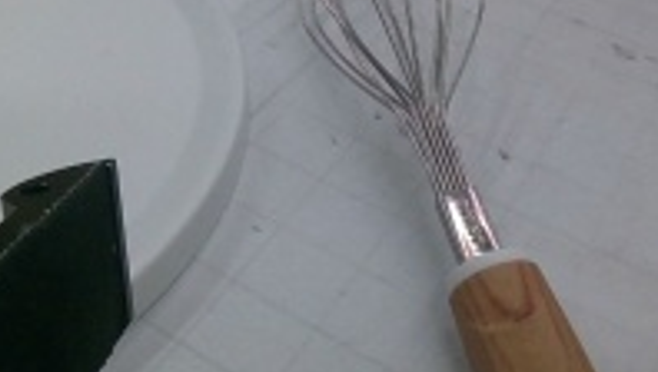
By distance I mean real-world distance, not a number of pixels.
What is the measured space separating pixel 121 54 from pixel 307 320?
0.333ft

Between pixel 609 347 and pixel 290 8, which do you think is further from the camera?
pixel 290 8

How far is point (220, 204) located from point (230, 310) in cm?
3.0

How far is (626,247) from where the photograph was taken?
0.19 meters

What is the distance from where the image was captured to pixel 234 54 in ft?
0.71

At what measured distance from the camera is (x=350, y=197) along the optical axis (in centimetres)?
19.5

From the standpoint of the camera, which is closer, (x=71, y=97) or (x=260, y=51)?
(x=71, y=97)

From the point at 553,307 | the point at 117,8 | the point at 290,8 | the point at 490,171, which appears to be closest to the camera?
the point at 553,307

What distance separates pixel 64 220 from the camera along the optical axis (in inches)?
3.17

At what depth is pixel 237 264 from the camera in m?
0.18

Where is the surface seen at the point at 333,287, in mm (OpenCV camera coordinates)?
(1, 24, 175)

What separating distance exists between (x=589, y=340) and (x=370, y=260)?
0.183 feet

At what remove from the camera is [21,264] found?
0.236ft

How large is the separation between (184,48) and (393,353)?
0.11 metres

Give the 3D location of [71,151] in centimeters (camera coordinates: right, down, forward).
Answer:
(-6.6, -0.9, 18.8)

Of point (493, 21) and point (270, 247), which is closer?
point (270, 247)

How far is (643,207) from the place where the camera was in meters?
0.20

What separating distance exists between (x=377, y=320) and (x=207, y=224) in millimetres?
49

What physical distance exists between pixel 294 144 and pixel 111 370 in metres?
0.08

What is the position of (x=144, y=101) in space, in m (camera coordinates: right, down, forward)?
(-0.051, -0.024, 0.203)

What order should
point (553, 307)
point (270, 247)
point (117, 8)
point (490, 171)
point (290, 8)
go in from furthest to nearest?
point (290, 8), point (117, 8), point (490, 171), point (270, 247), point (553, 307)

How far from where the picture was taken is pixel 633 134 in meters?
0.22

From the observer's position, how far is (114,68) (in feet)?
0.69
